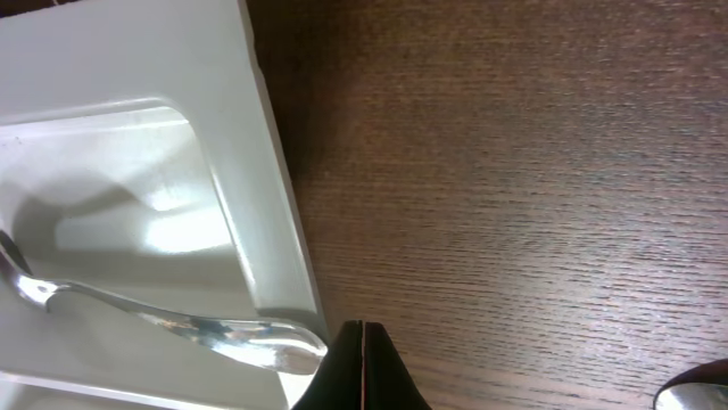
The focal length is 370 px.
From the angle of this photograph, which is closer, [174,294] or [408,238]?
[408,238]

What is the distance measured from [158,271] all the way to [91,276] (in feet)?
0.154

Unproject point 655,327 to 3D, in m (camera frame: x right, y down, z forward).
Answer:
(0.099, 0.041, 0.122)

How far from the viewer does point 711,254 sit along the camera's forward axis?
0.353 ft

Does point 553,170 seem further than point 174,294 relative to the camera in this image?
No

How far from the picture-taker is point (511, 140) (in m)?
0.108

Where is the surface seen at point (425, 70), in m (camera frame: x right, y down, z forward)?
(0.019, -0.038, 0.105)

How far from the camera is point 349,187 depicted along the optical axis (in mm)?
128

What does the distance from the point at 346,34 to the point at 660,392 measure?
0.541 ft

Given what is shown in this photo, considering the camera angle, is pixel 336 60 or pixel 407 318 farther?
pixel 407 318

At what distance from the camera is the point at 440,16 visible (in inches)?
3.89

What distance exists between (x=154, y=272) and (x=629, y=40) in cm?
20.1

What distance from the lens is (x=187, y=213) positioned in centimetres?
15.3

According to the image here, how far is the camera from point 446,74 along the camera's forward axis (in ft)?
0.343

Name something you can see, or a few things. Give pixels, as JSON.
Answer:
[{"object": "tray wall", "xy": [267, 171]}]

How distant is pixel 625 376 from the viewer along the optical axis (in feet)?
0.438

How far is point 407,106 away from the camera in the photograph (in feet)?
0.365

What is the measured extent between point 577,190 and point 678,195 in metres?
0.026
